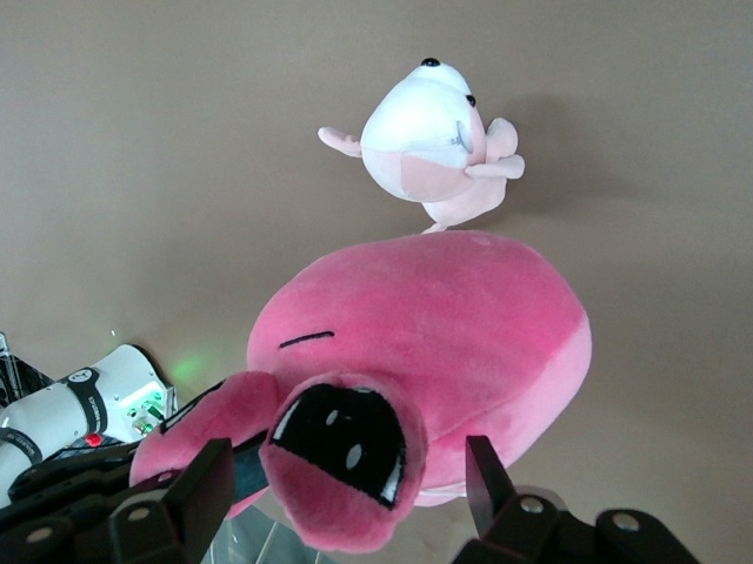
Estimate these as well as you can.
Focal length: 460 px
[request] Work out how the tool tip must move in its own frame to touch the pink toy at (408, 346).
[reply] right: 0.9 in, then up: 1.3 in, then forward: 0.8 in
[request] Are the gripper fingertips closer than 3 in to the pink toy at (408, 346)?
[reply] yep
